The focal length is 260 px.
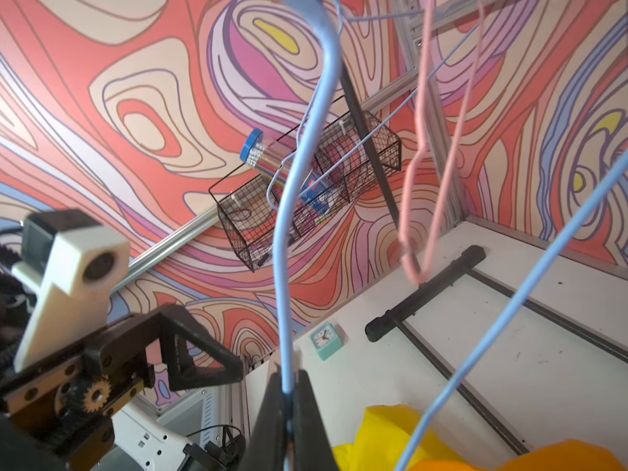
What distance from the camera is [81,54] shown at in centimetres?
43.6

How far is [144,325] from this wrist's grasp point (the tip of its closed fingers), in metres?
0.156

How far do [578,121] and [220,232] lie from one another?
0.682 metres

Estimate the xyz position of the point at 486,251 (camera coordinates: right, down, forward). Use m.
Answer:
(0.390, 0.033, 0.639)

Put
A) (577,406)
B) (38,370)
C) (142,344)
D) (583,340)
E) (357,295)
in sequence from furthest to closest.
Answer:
(357,295) > (583,340) > (577,406) > (142,344) > (38,370)

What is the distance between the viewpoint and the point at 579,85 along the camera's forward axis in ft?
1.398

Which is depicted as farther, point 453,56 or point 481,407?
point 453,56

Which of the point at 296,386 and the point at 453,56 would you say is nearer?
the point at 296,386

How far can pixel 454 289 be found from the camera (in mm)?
597

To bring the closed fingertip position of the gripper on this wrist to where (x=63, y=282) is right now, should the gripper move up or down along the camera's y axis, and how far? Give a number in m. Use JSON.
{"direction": "up", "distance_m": 0.027}

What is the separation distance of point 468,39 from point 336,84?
621mm

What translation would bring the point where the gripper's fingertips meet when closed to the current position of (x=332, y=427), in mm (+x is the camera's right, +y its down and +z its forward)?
(39, 280, 396)

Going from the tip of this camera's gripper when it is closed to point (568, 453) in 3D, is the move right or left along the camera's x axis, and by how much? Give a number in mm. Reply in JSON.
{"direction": "right", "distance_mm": 277}

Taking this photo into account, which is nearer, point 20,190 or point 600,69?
point 600,69

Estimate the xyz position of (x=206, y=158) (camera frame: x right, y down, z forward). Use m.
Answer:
(-0.236, -0.157, 0.556)

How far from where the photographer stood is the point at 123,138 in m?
0.496

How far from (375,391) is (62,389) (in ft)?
1.573

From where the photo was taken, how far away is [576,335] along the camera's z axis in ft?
1.442

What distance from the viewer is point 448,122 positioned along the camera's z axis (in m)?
0.667

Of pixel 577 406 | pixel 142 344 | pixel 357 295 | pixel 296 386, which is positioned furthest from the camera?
pixel 357 295

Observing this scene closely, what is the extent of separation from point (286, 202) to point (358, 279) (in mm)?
742

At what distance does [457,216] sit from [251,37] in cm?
66.8

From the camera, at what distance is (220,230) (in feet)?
2.034

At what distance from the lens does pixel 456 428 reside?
1.356ft

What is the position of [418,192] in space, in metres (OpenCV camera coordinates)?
(0.285, -0.110, 0.754)

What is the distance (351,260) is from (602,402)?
491 millimetres

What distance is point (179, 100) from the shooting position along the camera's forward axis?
0.505 m
